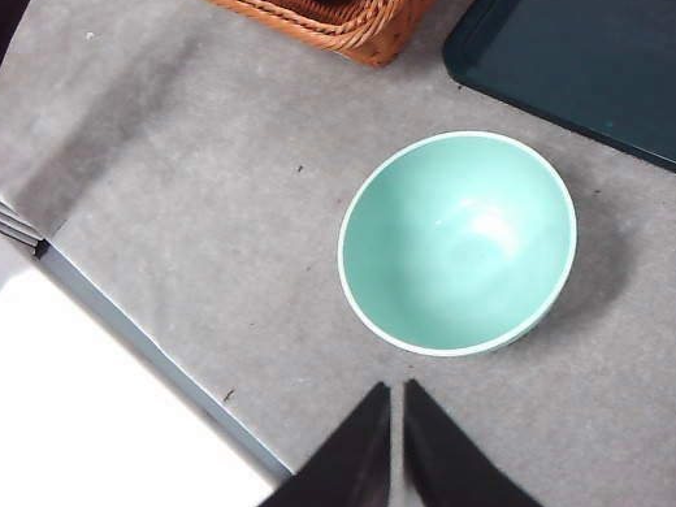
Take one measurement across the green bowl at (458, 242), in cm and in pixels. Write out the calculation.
True size ≈ 11.7 cm
Edge pixels: (338, 243), (575, 243)
Size in the image = 575 - 338 = 237 px
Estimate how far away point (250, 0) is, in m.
0.39
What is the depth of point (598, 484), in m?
0.28
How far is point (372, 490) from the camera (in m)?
0.09
